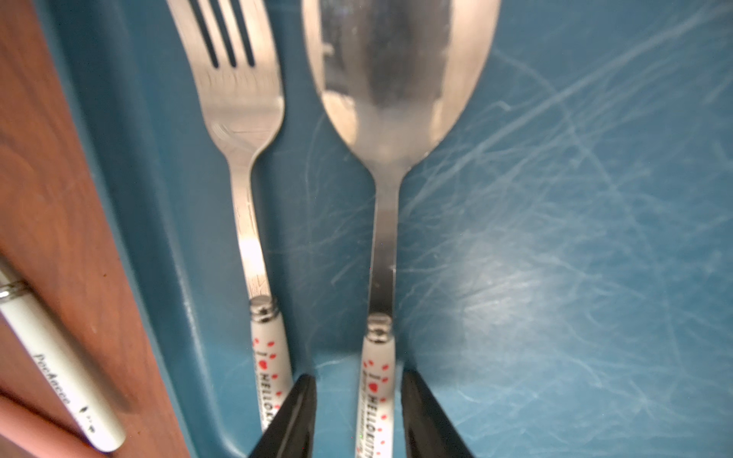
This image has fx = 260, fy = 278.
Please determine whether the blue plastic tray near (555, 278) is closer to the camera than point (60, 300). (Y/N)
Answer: Y
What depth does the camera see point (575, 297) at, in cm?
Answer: 7.7
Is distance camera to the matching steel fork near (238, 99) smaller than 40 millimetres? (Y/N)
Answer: N
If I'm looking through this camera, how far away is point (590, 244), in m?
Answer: 0.070
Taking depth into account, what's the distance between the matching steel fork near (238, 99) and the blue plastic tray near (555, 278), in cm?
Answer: 9.8
